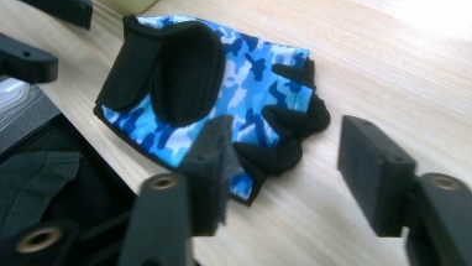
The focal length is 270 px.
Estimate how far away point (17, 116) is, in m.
1.057
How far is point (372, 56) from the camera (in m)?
0.169
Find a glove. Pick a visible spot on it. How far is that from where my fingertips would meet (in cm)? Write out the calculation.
Where the fingertips would meet: at (282, 133), depth ≈ 11.2 cm
Glove: at (197, 72), depth ≈ 14.6 cm
Forward = object depth - fingertip depth = 14.6 - 11.2 = 3.4 cm
Right of the fingertips ≈ -4.4 cm
Down from the fingertips ≈ -3.1 cm
Distance = √(forward² + right² + down²) = √(3.4² + (-4.4)² + (-3.1)²) = 6.4 cm
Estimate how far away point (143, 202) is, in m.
0.060
